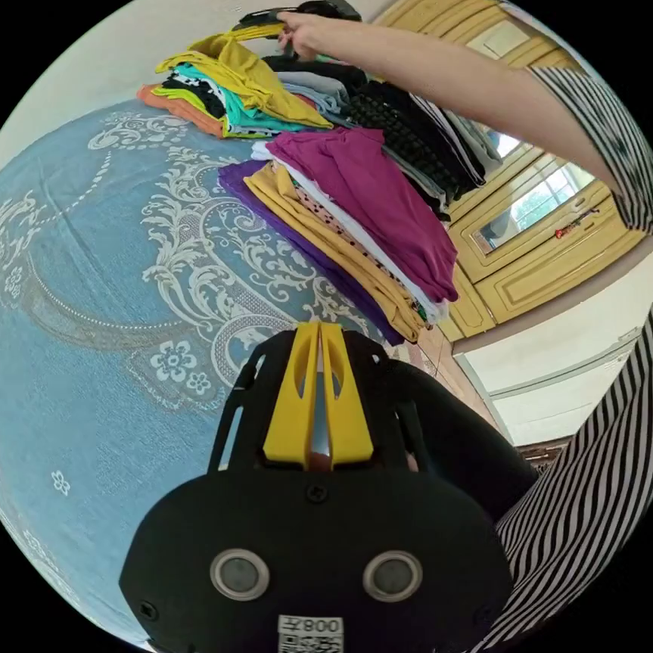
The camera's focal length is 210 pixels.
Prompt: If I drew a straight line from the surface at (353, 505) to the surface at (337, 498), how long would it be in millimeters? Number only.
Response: 5

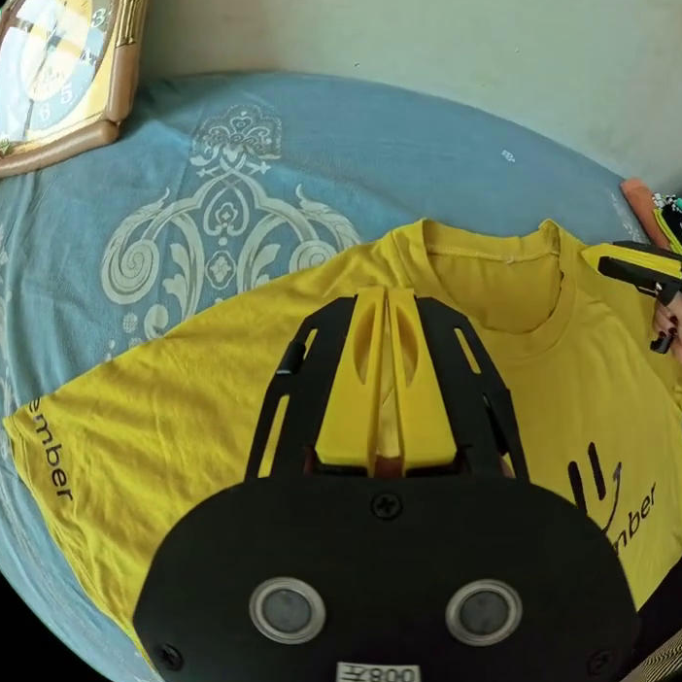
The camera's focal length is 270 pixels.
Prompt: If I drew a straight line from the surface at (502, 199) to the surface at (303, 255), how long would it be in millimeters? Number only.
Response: 283

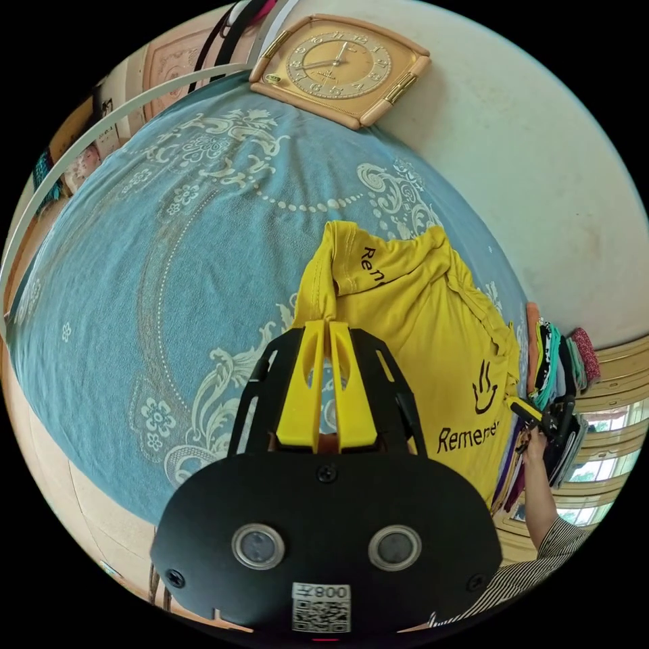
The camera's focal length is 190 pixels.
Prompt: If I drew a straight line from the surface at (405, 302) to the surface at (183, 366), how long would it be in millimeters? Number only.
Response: 318

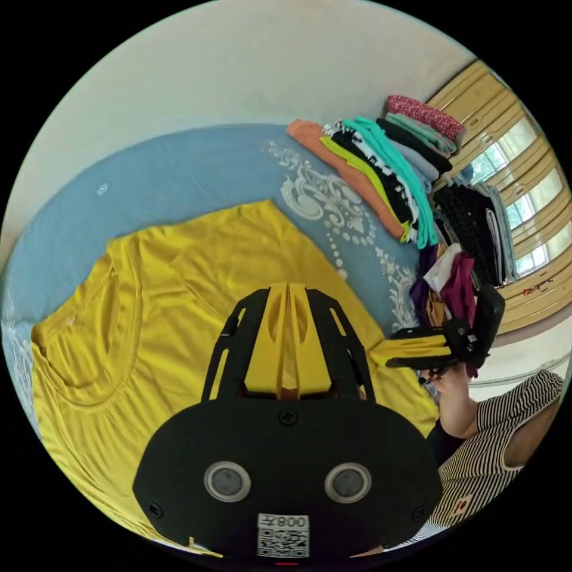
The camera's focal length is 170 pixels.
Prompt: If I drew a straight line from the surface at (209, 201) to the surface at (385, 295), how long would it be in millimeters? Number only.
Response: 350

